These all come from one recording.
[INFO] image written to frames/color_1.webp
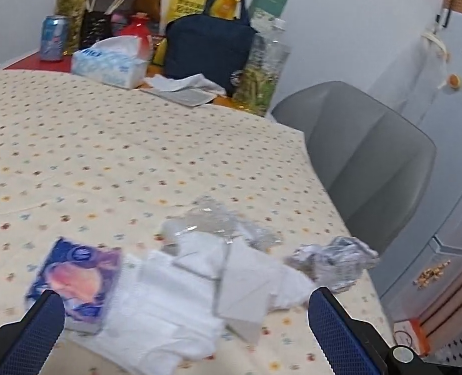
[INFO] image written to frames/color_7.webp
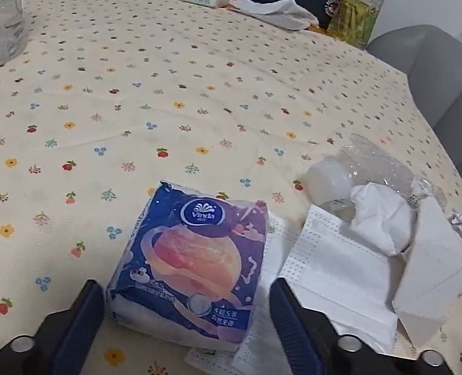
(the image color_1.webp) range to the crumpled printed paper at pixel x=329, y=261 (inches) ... 10
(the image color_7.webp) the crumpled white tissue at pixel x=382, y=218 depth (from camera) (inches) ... 6
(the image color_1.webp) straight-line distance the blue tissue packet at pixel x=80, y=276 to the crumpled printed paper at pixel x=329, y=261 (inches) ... 8
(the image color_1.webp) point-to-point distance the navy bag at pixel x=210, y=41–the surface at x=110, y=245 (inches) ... 23
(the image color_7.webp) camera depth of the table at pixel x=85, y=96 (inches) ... 8
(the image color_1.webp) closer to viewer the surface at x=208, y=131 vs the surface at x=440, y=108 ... surface at x=208, y=131
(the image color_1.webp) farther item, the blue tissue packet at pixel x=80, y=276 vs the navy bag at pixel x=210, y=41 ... navy bag
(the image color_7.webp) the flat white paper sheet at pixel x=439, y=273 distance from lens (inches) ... 5
